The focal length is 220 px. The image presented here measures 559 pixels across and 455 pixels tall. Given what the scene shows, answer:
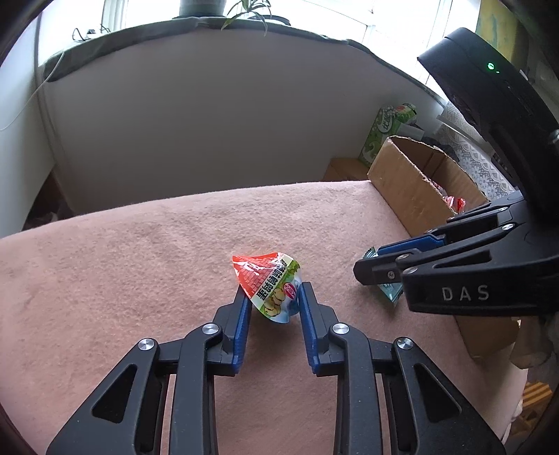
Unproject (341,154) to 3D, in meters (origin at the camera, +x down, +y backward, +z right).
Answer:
(-0.309, -0.782, 0.260)

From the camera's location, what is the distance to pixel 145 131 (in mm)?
444

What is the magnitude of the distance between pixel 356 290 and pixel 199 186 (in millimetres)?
629

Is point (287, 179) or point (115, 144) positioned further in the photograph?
point (287, 179)

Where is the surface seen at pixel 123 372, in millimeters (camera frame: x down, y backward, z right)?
(47, -47, -51)

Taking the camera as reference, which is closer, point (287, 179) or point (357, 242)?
point (357, 242)

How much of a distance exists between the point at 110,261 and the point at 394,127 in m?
0.84

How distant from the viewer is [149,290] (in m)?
0.12

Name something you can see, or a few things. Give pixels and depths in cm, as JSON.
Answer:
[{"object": "pink cloth", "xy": [140, 252], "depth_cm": 13.3}, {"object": "red-topped jelly cup", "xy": [271, 285], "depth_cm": 10.5}]

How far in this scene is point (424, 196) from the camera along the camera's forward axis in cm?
16.5

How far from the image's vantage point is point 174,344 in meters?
0.07

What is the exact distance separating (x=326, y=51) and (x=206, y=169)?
509 millimetres

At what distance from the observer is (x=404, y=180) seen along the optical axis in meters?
0.19

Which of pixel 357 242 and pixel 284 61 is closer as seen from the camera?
pixel 357 242

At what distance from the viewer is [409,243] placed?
0.420ft

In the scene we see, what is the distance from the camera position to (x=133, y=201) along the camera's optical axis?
58.9cm

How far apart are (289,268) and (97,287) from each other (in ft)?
0.43

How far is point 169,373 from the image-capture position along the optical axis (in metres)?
0.06
